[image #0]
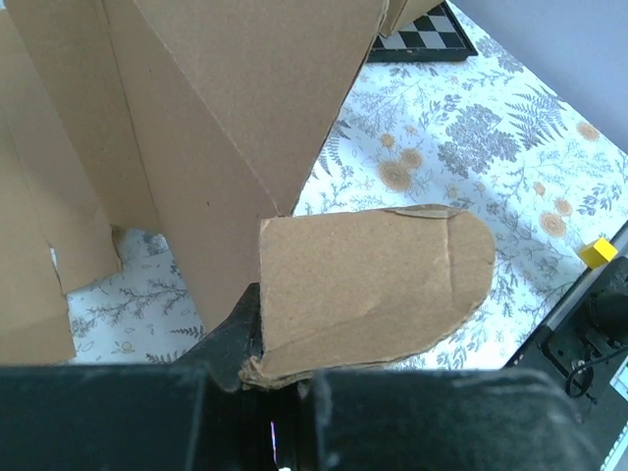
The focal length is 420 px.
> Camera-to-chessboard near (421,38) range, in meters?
0.64
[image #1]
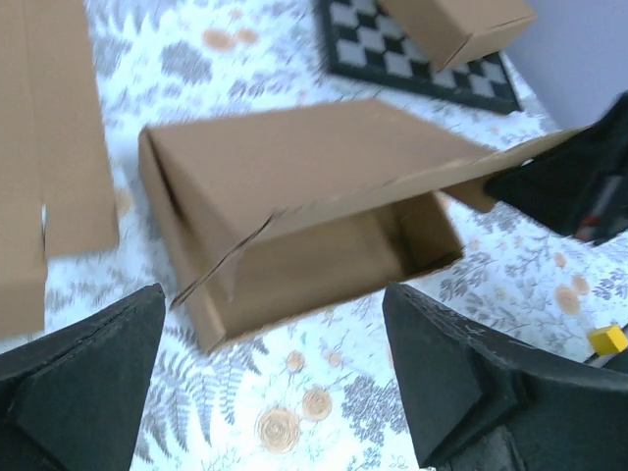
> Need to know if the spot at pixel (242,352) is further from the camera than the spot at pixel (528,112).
no
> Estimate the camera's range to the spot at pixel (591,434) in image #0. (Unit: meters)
0.44
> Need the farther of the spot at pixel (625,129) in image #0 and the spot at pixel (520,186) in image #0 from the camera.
spot at pixel (625,129) in image #0
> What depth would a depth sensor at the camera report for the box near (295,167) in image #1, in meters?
0.31
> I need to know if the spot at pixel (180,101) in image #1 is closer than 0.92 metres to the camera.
yes
